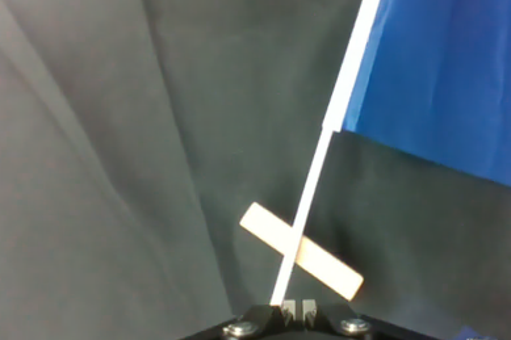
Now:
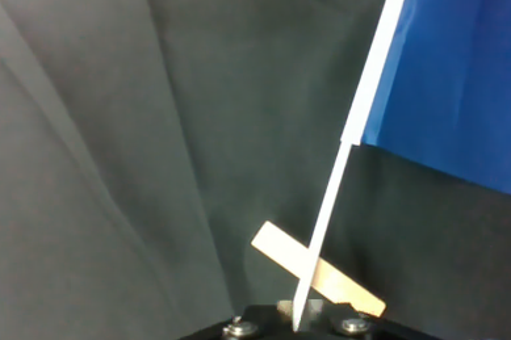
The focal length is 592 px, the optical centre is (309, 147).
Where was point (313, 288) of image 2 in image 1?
[297, 263]
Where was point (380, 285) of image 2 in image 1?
[359, 261]
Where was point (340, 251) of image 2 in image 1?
[322, 229]
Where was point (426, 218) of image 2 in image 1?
[402, 199]
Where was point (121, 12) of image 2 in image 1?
[115, 6]
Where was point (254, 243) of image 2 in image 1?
[242, 223]
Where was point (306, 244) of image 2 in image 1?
[290, 223]
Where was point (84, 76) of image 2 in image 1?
[81, 68]
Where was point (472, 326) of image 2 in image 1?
[447, 303]
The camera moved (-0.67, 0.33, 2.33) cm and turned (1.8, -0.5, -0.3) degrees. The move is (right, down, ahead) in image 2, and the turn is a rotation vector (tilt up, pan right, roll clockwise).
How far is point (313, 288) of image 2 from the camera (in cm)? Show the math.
In image 1: (297, 263)
Lens distortion: small
Without the rotation = (297, 263) rotated by (-1.8, 0.5, 0.3) degrees = (301, 282)
Parallax in x = 301 − 313 = -12 px
Pixels from centre = 301 − 309 = -8 px
Depth = (focal length × move right − pixels from centre × move ahead) / parallax = (592 × (-0.67) − (-8) × 2.33) / (-12) = (-396.64 − (-18.64)) / (-12) = -378 / (-12) = 31.5 cm
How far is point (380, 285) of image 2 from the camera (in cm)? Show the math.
In image 1: (359, 261)
Lens distortion: small
Without the rotation = (359, 261) rotated by (-1.8, 0.5, 0.3) degrees = (364, 281)
Parallax in x = 364 − 380 = -16 px
Pixels from centre = 364 − 309 = 55 px
Depth = (focal length × move right − pixels from centre × move ahead) / parallax = (592 × (-0.67) − 55 × 2.33) / (-16) = (-396.64 − 128.15) / (-16) = -524.79 / (-16) = 32.8 cm
